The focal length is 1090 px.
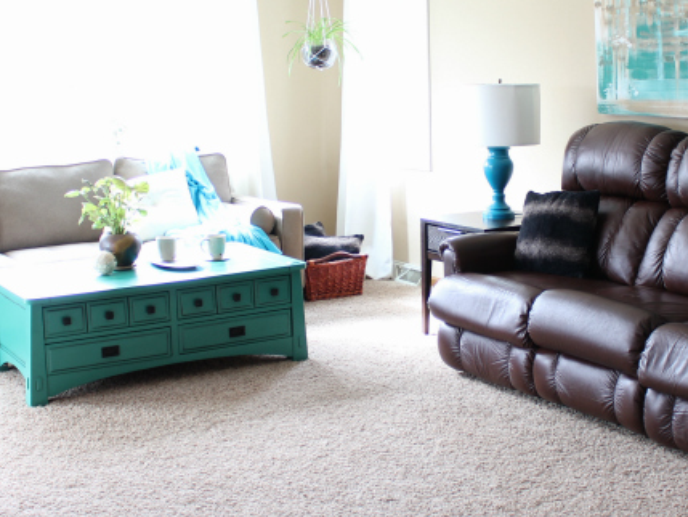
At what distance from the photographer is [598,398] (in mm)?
3933

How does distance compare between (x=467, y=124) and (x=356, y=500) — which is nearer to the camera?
(x=356, y=500)

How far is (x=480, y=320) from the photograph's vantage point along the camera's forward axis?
175 inches

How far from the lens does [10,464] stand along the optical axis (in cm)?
391

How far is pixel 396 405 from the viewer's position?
439cm

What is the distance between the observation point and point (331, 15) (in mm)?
7192

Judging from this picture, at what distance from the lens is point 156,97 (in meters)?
6.75

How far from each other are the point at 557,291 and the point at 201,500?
1.57 m

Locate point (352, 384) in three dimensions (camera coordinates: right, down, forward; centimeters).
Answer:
(4, 54, 469)

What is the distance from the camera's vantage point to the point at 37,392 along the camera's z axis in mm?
4545

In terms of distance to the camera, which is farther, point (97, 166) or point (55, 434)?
point (97, 166)

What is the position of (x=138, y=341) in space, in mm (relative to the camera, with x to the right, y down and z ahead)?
(-869, 350, 4713)

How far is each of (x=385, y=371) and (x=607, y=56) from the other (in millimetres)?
1828

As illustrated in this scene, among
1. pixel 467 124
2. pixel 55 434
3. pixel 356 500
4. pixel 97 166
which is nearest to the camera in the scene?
pixel 356 500

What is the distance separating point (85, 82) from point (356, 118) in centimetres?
166

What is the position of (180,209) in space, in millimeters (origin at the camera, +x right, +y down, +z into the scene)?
(-881, -266, 5972)

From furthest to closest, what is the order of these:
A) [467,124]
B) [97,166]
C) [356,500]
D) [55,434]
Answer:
[97,166] → [467,124] → [55,434] → [356,500]

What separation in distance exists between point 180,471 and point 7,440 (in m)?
0.80

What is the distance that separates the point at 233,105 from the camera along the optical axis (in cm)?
683

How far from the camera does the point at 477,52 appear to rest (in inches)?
238

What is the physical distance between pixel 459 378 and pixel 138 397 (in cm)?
136

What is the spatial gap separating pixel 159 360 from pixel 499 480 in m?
1.79

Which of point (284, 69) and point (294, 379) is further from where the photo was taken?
point (284, 69)
